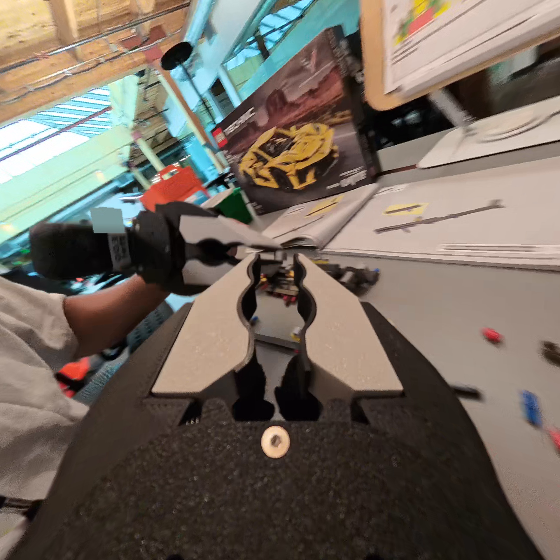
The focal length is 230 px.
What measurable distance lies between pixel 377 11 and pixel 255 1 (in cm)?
485.4

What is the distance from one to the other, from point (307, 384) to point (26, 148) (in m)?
7.243

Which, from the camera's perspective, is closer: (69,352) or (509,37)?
(509,37)

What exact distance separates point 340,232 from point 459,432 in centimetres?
36.2

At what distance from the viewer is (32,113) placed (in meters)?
3.758

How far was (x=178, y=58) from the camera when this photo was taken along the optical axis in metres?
2.471

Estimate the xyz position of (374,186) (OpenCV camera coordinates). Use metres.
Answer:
(0.178, -0.176, 0.442)

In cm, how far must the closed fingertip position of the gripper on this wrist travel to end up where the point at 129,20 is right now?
622.6

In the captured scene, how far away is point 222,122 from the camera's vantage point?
1.955ft

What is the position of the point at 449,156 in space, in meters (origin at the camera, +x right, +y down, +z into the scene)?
(0.295, -0.215, 0.408)

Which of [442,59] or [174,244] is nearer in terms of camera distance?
[174,244]

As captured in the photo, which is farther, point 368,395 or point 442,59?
point 442,59

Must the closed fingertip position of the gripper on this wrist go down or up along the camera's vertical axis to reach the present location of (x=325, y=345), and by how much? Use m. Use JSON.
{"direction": "down", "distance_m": 0.036}

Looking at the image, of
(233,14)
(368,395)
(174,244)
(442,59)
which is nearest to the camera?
(368,395)

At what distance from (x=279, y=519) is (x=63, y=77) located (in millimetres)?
6009

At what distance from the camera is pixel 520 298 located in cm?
17.9

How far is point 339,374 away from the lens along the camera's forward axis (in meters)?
0.067

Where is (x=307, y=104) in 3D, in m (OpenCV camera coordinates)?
(0.053, -0.341, 0.456)

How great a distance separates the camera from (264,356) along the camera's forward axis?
268 mm

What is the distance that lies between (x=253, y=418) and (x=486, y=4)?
0.522 meters

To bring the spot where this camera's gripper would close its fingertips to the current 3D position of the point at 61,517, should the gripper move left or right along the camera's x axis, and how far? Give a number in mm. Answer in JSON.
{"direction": "left", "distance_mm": 39}

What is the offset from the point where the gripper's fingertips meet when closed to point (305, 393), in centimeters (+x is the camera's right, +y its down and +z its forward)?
(2.2, 11.2, 4.7)

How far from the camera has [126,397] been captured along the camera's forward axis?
0.062 metres

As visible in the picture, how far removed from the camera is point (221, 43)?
4371 millimetres

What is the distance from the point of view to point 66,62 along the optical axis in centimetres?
366.5

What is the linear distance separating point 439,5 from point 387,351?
481mm

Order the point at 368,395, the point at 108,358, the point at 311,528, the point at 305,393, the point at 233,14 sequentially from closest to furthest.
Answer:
the point at 311,528, the point at 368,395, the point at 305,393, the point at 108,358, the point at 233,14
